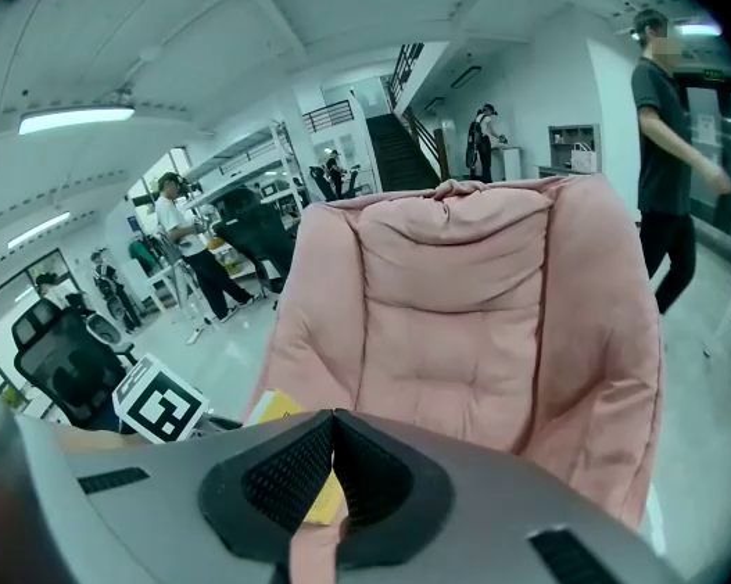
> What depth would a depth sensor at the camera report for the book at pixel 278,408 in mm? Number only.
245
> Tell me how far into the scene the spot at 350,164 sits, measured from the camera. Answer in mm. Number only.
4358
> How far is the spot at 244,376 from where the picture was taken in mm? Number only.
1220
